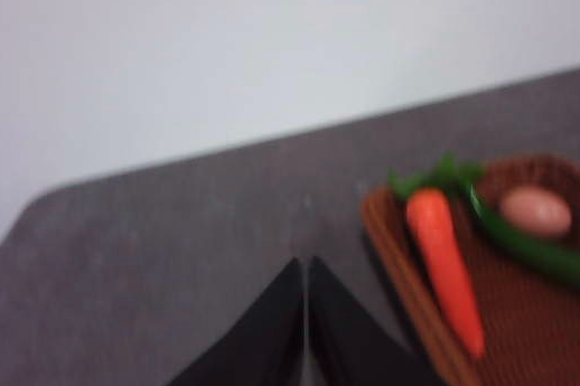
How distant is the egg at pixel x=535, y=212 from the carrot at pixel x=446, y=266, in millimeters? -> approx. 104 millimeters
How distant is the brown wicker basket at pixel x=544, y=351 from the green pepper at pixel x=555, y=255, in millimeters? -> approx. 76 millimeters
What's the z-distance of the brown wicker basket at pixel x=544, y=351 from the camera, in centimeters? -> approx. 35 centimeters
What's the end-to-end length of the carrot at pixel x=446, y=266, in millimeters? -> approx. 134 millimeters
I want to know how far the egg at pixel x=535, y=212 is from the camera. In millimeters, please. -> approx. 429 millimeters
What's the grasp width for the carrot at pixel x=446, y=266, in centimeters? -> approx. 3 centimeters
